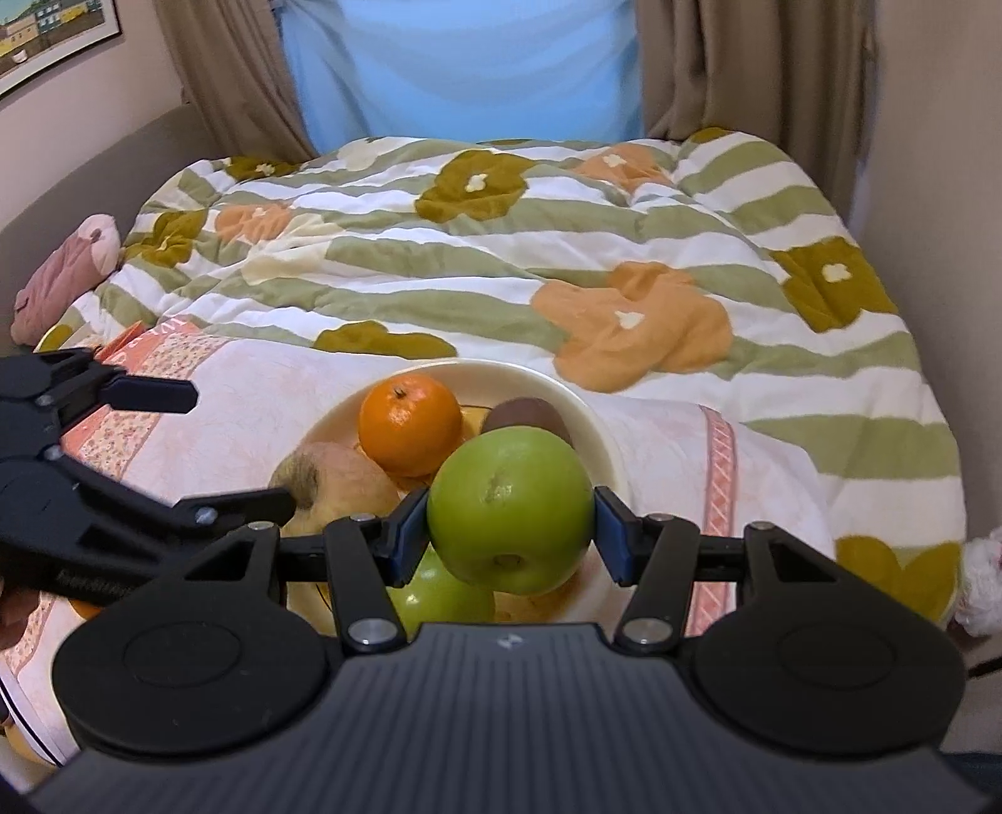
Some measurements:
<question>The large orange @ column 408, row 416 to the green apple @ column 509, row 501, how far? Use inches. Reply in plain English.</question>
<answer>roughly 5.8 inches</answer>
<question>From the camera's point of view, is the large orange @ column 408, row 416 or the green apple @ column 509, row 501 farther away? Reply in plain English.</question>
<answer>It would be the large orange.</answer>
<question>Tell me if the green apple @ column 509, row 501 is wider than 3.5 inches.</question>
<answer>no</answer>
